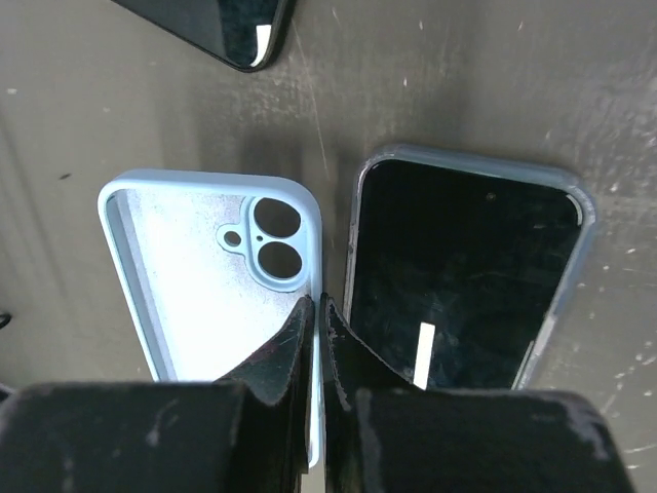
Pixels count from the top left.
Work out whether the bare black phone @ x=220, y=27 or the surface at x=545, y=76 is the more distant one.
bare black phone @ x=220, y=27
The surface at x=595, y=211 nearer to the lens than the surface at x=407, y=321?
Yes
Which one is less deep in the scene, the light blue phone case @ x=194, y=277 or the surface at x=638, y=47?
surface at x=638, y=47
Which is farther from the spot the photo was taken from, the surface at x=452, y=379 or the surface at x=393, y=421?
surface at x=452, y=379
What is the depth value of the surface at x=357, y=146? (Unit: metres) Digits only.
0.145
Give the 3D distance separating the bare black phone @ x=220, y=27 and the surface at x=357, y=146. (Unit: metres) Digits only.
0.063
